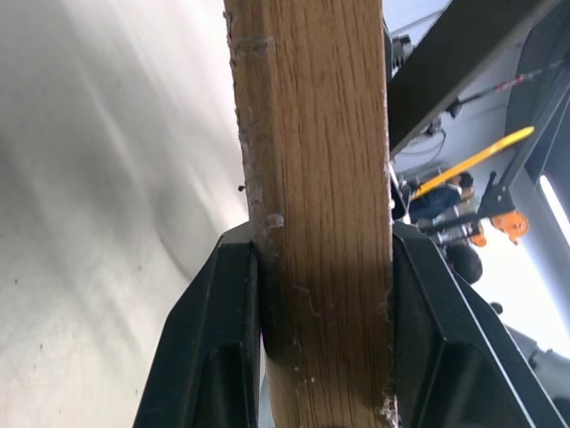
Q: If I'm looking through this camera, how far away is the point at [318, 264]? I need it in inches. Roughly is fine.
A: Depth: 3 inches.
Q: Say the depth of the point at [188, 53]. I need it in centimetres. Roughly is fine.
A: The depth is 38 centimetres.
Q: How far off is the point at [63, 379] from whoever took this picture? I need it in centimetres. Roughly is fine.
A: Somewhere near 16 centimetres.
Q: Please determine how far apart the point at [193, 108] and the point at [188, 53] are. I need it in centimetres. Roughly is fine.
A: Roughly 7 centimetres in a straight line.
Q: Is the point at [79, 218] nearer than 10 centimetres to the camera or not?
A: no
